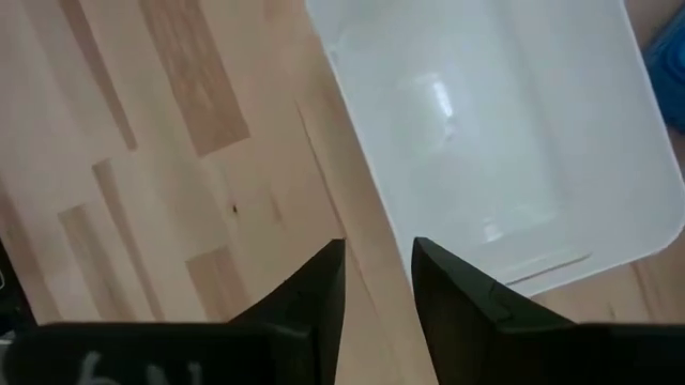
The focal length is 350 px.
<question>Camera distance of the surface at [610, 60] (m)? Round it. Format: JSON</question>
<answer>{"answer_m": 0.26}</answer>
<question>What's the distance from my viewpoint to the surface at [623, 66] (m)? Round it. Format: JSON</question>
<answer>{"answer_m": 0.26}</answer>
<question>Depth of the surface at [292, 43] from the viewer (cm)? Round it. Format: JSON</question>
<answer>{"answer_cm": 27}</answer>
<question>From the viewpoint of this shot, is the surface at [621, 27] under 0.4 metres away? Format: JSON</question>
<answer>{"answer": true}</answer>
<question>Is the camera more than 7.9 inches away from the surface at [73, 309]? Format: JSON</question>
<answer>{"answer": true}</answer>
